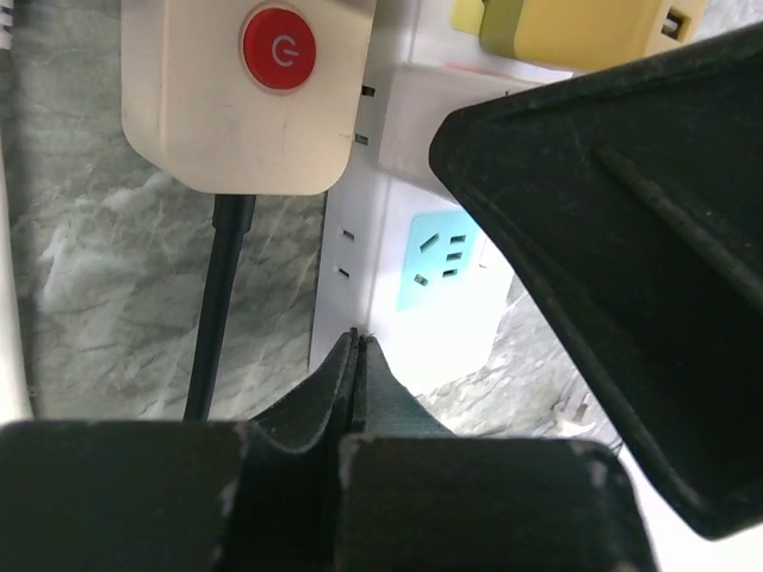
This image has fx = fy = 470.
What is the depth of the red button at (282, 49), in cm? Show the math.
Physical size ≈ 1.5 cm
Edges: (243, 49), (315, 49)
Size in pixels = 315 - 243 = 72 px
Depth = focal length * physical size / size in pixels = 470 * 1.5 / 72 = 9.8 cm
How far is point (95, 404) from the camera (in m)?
0.133
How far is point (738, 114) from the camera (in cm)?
5.8
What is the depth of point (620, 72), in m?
0.067
